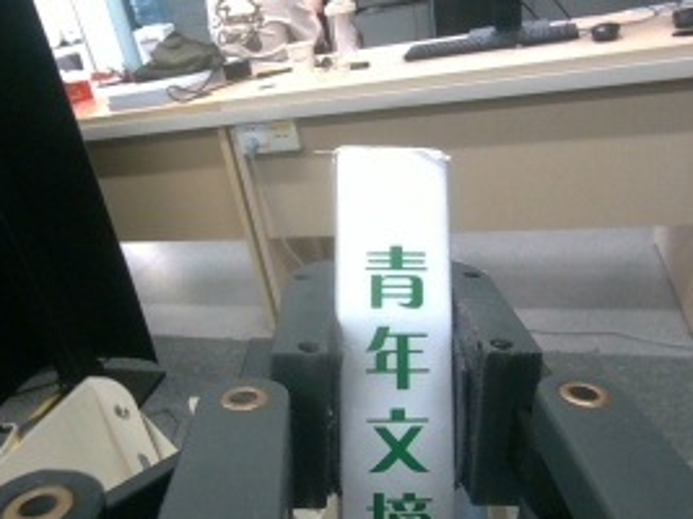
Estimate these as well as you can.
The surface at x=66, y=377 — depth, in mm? Estimated at 1517 mm.
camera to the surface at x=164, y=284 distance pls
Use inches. Roughly 86.4 in from the viewpoint.
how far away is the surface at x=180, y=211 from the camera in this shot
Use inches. Maybe 66.0 in.
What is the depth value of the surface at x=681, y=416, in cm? About 124.6 cm.
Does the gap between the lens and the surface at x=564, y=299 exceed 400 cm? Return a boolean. false
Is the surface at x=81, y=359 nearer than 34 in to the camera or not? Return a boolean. false
